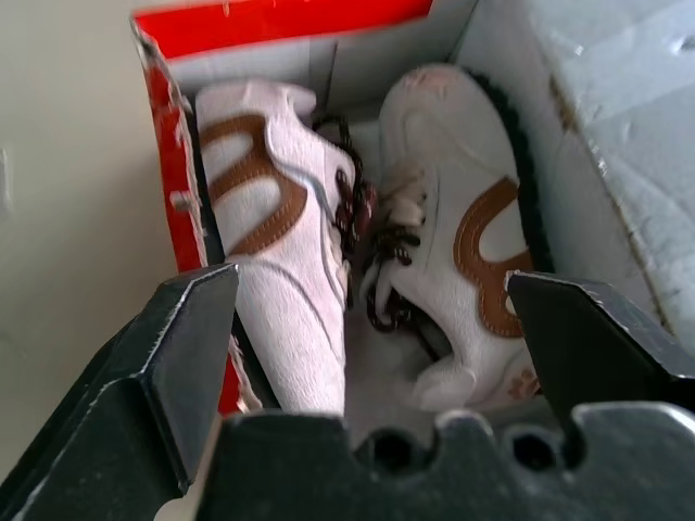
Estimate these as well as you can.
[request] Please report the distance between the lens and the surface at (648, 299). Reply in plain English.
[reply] About 12.4 cm.
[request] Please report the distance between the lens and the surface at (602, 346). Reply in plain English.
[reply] About 7.0 cm.
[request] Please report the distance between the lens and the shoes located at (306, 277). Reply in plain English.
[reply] About 15.1 cm.
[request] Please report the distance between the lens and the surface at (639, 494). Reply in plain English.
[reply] About 4.4 cm.
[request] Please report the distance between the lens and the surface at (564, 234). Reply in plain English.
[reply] About 15.8 cm.
